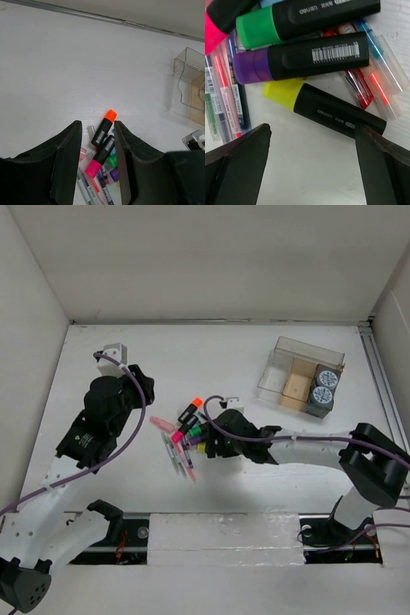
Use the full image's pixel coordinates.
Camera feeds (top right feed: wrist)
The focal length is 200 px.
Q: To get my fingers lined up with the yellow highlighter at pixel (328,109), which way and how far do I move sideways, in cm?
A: Right by 1.3 centimeters.
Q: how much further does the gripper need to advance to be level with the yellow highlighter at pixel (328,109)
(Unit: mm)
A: 14 millimeters.
